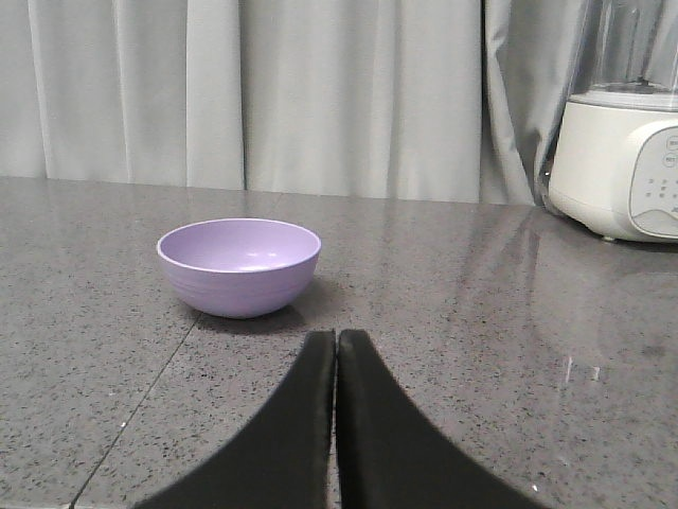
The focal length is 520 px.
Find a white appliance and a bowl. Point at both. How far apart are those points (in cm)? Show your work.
White appliance: pixel (612, 180), depth ~ 63.8 cm
Bowl: pixel (250, 249), depth ~ 50.0 cm
Gap across the image ~ 42.2 cm
Depth gap = 63.8 - 50.0 = 13.8 cm
Total distance = sqrt(gap across the image**2 + depth gap**2) = sqrt(42.2**2 + 13.8**2) = 44.4 cm
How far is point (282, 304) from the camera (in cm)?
42.0
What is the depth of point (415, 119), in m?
0.832
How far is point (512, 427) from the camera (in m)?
0.321
